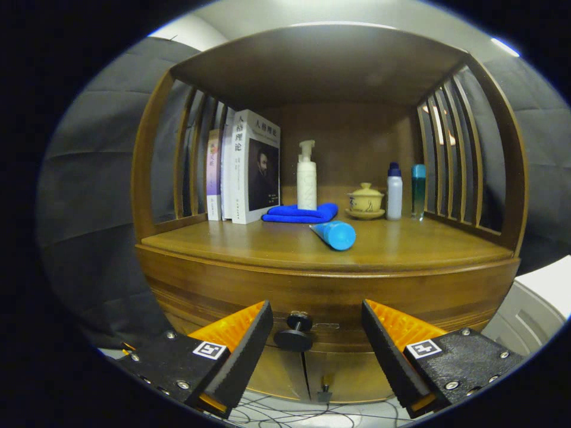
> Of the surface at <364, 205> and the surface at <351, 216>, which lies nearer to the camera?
The surface at <364, 205>
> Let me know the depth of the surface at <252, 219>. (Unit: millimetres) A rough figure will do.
398 mm
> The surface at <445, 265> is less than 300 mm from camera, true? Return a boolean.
True
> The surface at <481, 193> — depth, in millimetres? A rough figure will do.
180 mm
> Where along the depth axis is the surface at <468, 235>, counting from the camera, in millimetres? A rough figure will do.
199 mm
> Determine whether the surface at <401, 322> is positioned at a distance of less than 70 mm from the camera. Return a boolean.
False
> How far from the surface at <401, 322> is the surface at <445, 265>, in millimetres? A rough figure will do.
94 mm
